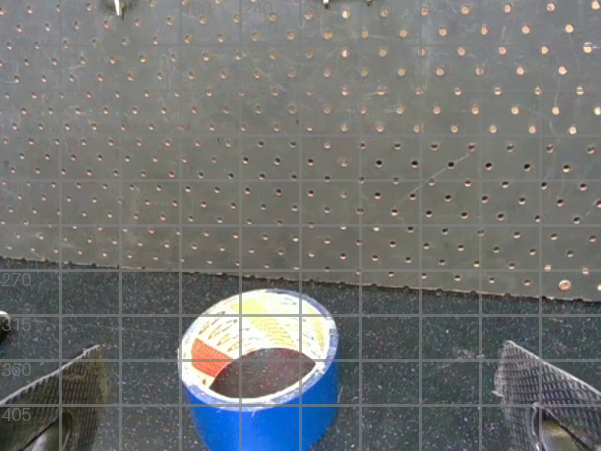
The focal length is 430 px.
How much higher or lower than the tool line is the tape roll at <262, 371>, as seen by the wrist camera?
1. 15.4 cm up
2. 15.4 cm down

2. 15.4 cm down

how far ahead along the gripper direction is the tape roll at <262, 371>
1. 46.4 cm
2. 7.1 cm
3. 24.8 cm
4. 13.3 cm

4. 13.3 cm

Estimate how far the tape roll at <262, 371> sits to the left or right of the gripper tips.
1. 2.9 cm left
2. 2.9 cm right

1. 2.9 cm left

